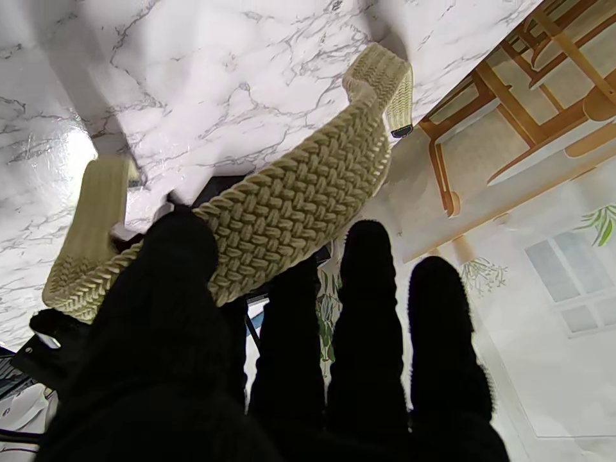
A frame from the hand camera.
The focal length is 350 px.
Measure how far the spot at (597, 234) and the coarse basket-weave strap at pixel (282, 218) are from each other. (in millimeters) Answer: about 578 millimeters
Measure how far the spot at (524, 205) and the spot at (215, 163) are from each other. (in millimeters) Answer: about 492 millimeters
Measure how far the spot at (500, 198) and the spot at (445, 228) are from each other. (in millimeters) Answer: about 110 millimeters
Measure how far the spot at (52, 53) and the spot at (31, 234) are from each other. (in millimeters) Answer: about 258 millimeters
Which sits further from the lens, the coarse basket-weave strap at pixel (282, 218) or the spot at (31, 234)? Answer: the spot at (31, 234)
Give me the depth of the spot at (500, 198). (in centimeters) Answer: about 61.7 centimeters
